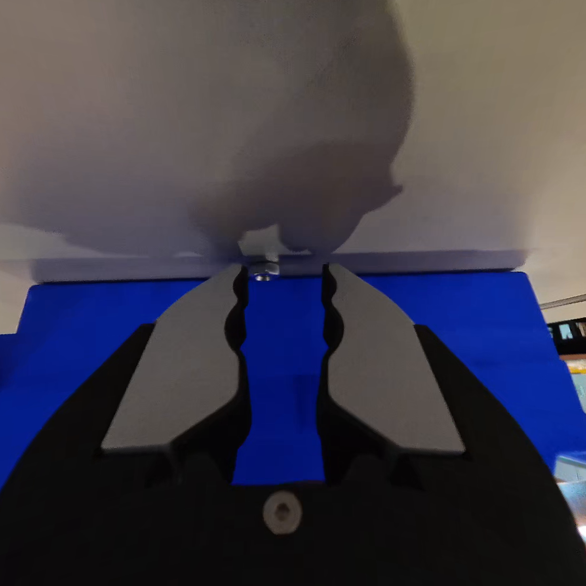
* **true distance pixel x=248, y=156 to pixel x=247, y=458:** 117 mm
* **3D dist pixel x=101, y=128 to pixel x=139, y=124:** 8 mm
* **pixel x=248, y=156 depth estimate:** 77 mm
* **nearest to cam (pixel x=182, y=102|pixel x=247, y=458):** Pixel x=182, y=102
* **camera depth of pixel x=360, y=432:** 67 mm
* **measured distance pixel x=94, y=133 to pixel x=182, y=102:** 21 mm
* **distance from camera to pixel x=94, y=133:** 66 mm
